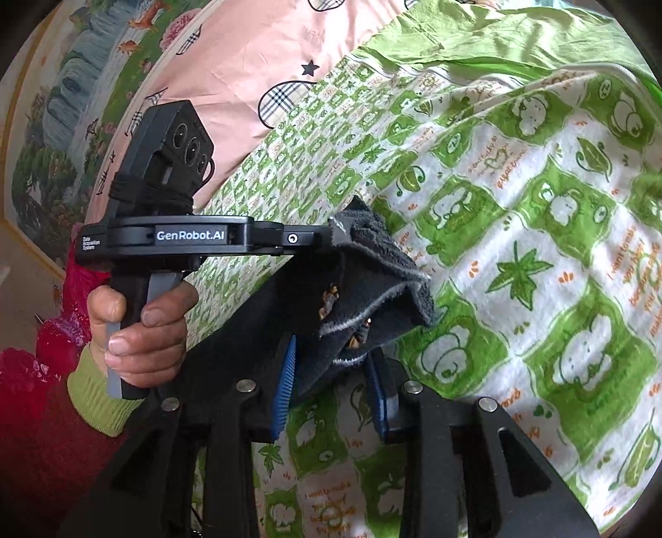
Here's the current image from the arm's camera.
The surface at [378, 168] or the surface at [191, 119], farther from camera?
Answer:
surface at [378, 168]
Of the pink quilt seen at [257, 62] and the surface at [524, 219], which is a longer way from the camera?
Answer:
pink quilt seen at [257, 62]
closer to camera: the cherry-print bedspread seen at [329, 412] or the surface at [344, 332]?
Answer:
Not in view
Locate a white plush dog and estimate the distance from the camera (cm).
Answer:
No white plush dog in view
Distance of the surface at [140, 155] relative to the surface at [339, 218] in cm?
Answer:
12.3
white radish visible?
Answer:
No
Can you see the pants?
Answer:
Yes
